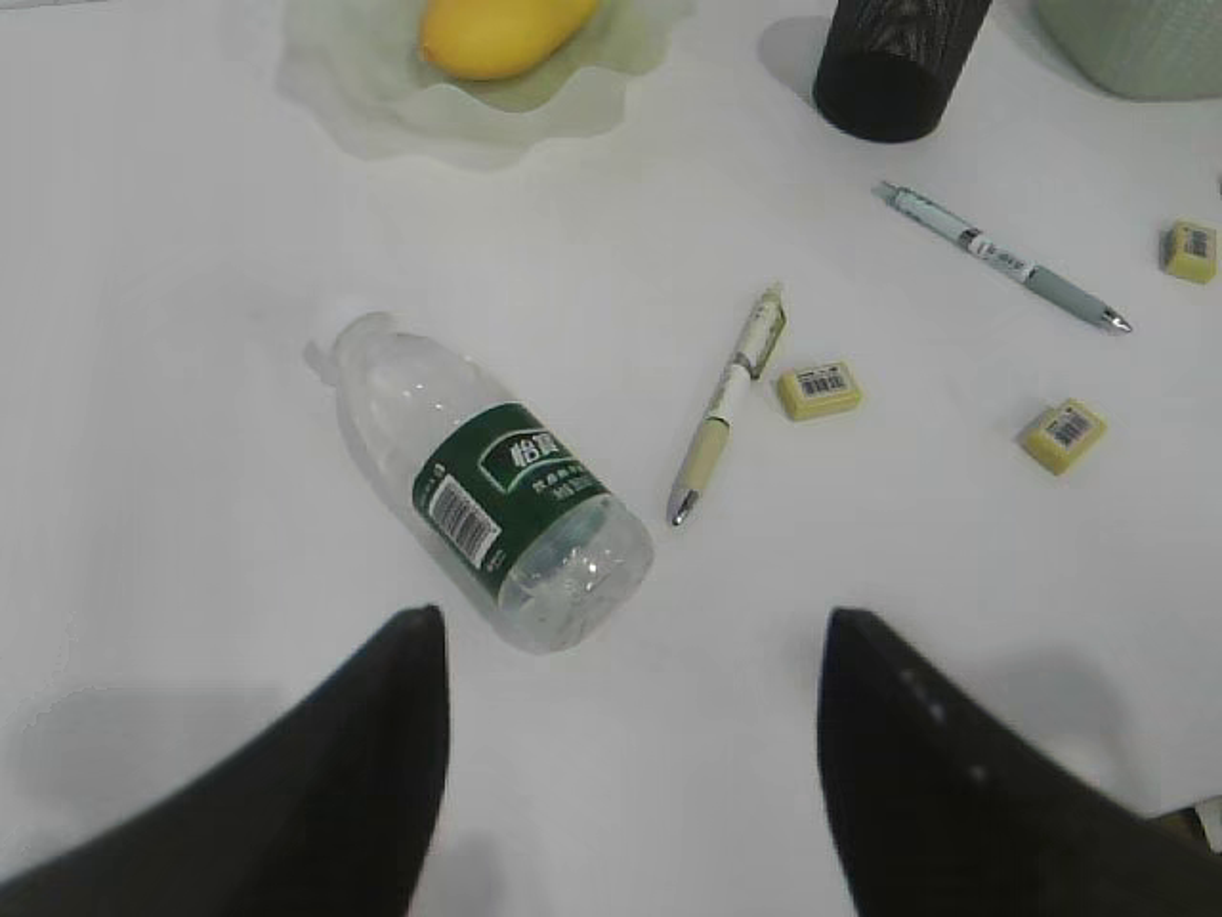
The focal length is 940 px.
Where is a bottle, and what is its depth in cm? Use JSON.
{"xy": [548, 543], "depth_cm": 32.7}
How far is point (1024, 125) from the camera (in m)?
0.560
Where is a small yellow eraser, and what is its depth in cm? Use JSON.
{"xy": [1072, 428], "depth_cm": 42.5}
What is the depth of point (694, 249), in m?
0.485
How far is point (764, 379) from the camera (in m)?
0.441
